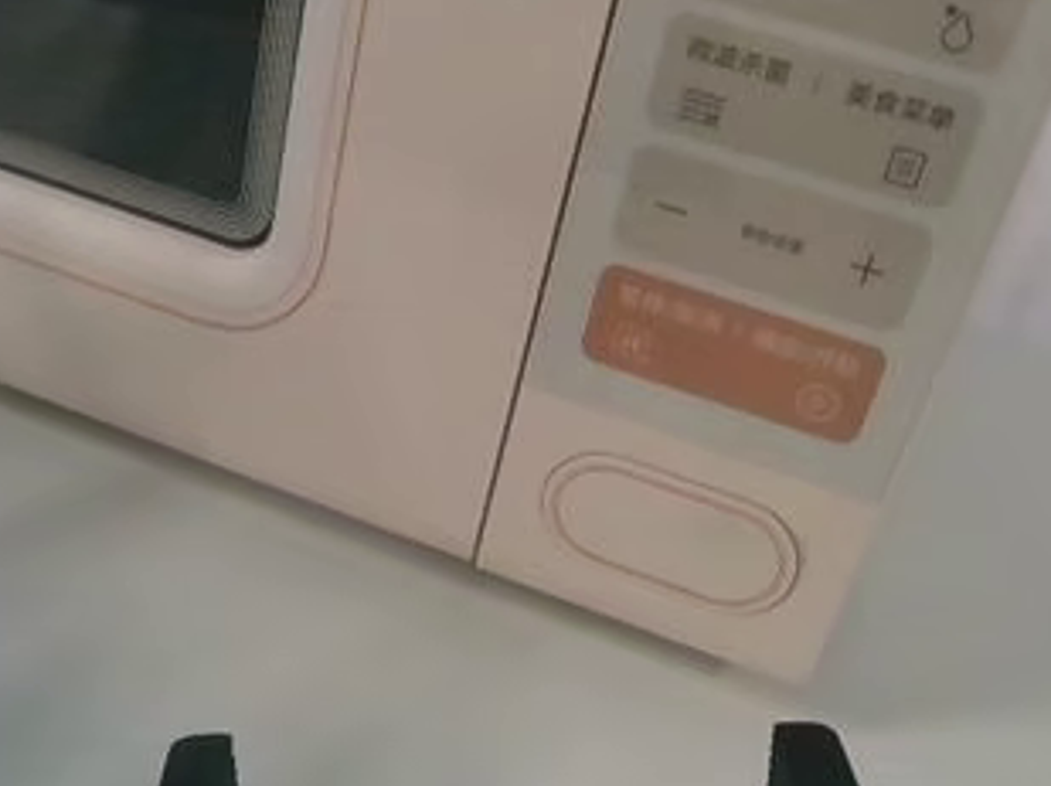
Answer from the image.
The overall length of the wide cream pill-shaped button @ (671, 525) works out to 6 centimetres.
